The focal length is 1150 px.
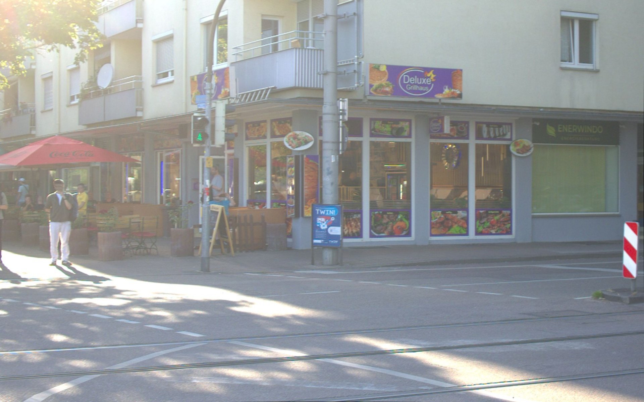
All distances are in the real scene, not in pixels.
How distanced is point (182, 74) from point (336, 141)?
874cm

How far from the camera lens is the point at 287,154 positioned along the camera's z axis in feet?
98.2

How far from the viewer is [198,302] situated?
52.9ft

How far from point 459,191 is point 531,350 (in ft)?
68.2

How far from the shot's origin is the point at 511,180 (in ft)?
96.6

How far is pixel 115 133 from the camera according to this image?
36785 mm

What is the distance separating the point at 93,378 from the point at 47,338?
2903 millimetres

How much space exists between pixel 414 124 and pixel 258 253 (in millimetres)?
5022

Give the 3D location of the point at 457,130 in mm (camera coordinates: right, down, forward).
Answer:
(3189, -1535, 26726)

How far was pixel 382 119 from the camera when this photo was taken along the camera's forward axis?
88.7 ft

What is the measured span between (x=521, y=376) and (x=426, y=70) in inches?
664

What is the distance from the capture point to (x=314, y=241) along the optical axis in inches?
1030

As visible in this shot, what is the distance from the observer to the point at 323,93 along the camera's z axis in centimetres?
2617

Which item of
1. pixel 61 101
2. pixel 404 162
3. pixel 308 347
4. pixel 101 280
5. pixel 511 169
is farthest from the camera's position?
pixel 61 101

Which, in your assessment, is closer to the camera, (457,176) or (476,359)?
(476,359)

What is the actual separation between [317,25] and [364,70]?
270 inches

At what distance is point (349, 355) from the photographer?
424 inches

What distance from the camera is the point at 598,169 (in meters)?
30.8

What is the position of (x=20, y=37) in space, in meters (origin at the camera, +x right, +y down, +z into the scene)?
(-6.21, -3.29, 23.83)

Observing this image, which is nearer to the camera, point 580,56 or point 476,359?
point 476,359

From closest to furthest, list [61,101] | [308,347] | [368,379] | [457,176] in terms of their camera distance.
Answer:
1. [368,379]
2. [308,347]
3. [457,176]
4. [61,101]

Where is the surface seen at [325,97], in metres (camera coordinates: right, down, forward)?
(0.14, -2.24, 26.16)

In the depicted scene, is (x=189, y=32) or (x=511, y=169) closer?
(x=511, y=169)
